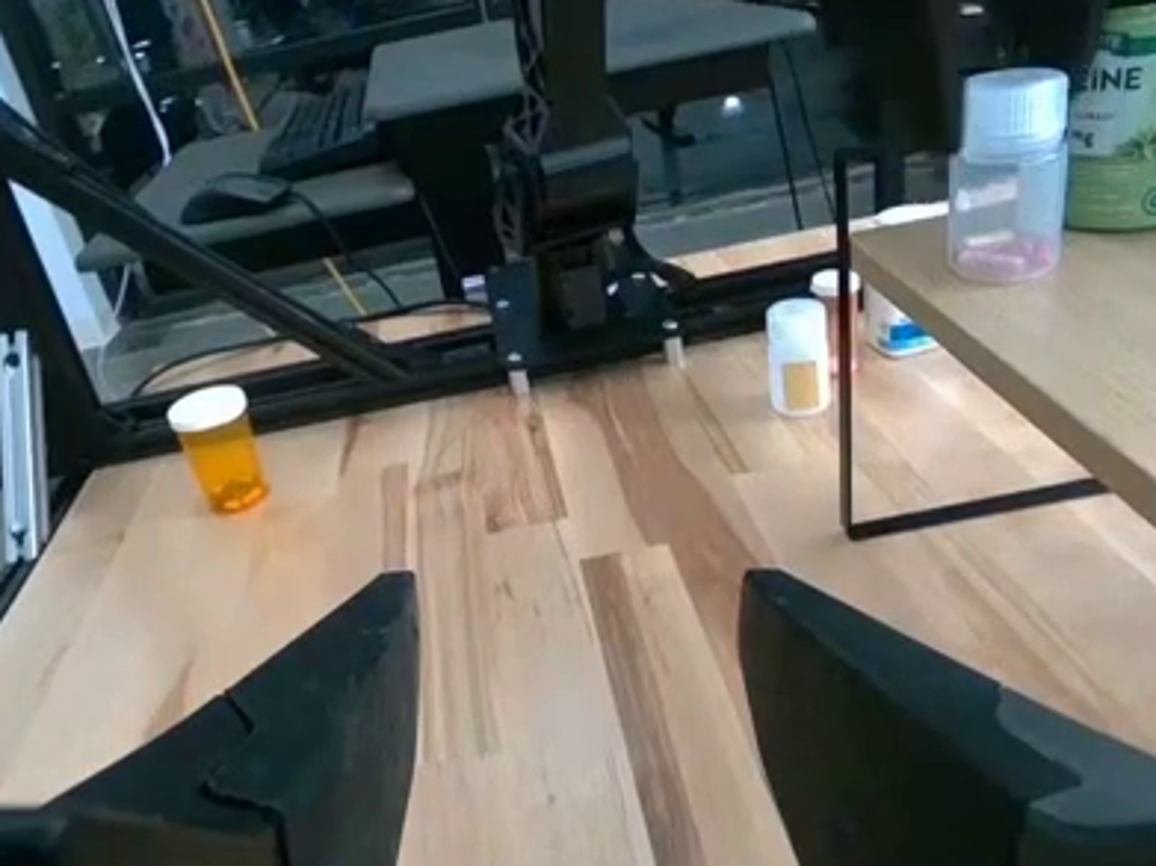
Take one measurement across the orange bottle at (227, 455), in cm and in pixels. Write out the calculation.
Real span ≈ 8.0 cm
Opposite edges: (197, 388), (251, 506)
Span in the image = √((251 − 197)² + (506 − 388)²) = 130 px
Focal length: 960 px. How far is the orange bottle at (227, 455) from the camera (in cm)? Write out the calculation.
Distance = focal length × real span ÷ span in the image = 960 × 8.0 ÷ 130 = 59.1 cm
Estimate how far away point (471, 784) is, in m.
0.367
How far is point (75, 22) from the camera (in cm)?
347.4
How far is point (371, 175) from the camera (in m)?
1.100
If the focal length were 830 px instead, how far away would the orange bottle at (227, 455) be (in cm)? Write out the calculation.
Distance = focal length × real span ÷ span in the image = 830 × 8.0 ÷ 130 = 51.1 cm
